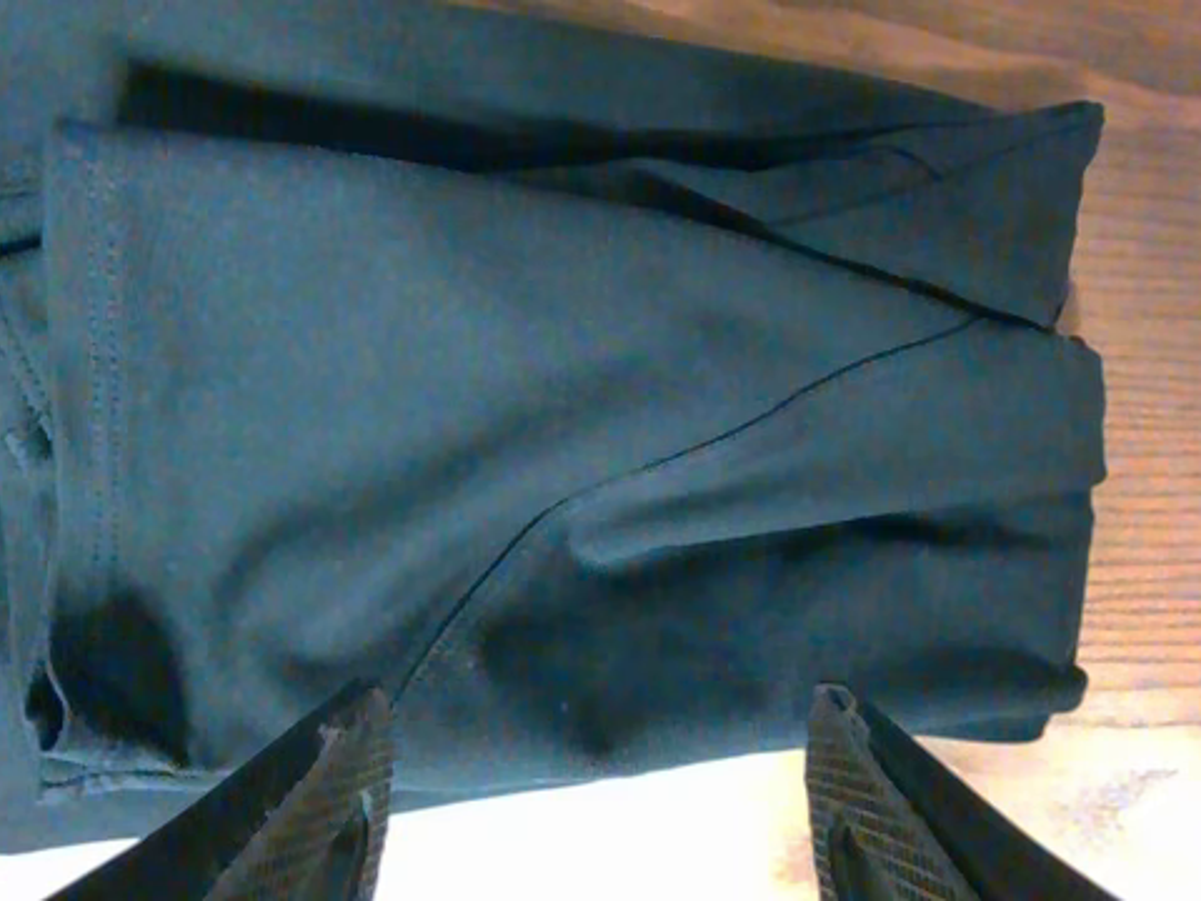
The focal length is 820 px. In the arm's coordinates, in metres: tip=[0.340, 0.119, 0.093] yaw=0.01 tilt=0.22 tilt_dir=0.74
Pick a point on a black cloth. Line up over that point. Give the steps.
Black cloth: pixel (489, 371)
Where the gripper would land: (531, 478)
Gap right in the image ≈ -0.009 m
Gap up in the image ≈ 0.026 m
Image right, in the arm's axes = (cos(yaw), sin(yaw)) = (cos(0.01), sin(0.01)) = (1.000, 0.010)
Image up, in the arm's axes = (-sin(yaw), cos(yaw)) = (-0.010, 1.000)
Move = gap right × image right + gap up × image up = -0.009 × (1.000, 0.010) + 0.026 × (-0.010, 1.000) = (-0.009, 0.026) m
New position = tip + move = (0.340, 0.119) + (-0.009, 0.026) = (0.331, 0.145) m
Distance to move = √((-0.009)² + 0.026²) = 0.028 m
Lined up to begin with (within 0.02 m)? 0.028 ≥ 0.02, so no
